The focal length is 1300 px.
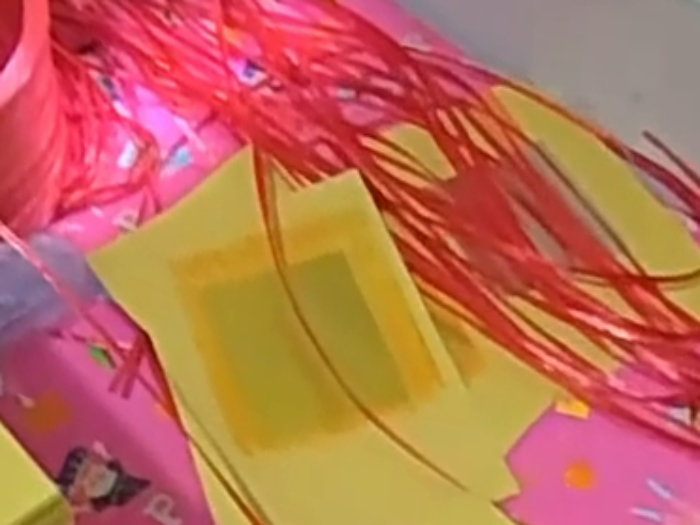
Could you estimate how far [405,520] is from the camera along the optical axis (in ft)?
2.214

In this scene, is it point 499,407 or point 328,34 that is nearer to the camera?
point 499,407

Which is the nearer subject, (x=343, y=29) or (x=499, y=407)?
(x=499, y=407)

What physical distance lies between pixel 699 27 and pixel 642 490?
0.878ft

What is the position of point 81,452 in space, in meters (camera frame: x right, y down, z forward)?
(-0.146, 0.104, 0.702)

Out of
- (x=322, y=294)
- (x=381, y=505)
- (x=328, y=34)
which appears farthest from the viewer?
(x=328, y=34)

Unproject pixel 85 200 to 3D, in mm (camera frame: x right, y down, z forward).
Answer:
(-168, -40, 819)

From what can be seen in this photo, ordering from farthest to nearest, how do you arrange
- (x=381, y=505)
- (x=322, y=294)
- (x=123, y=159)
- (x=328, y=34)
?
(x=328, y=34) → (x=123, y=159) → (x=322, y=294) → (x=381, y=505)

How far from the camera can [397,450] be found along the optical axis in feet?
2.306

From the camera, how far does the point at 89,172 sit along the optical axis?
2.742ft

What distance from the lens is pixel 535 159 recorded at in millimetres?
850

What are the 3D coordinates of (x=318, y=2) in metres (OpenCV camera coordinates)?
(-0.023, -0.189, 0.947)

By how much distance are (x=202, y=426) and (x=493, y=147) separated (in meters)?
0.281

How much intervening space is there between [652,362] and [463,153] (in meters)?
0.197

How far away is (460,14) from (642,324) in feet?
0.892

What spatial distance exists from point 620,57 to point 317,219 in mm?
218

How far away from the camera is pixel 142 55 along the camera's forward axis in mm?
901

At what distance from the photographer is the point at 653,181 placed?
840mm

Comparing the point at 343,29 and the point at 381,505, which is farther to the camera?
the point at 343,29

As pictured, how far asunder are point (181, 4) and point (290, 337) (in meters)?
0.318

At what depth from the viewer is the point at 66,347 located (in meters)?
0.745

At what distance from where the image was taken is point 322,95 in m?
0.889

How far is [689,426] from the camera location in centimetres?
71.7
